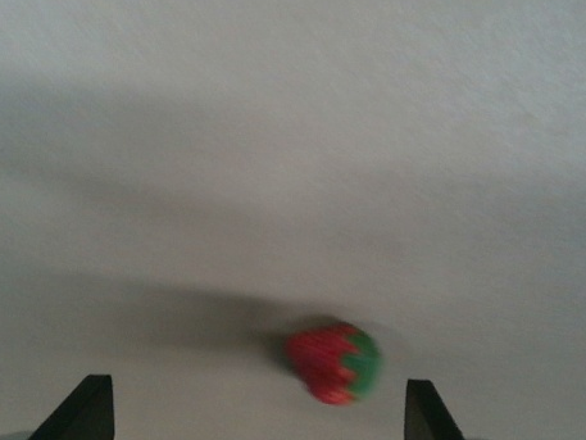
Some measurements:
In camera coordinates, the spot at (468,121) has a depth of 19cm.
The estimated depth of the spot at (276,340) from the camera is 21cm.
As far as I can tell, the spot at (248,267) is 20cm from the camera.
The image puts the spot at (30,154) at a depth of 19cm.
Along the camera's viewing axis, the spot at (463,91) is 19cm out.
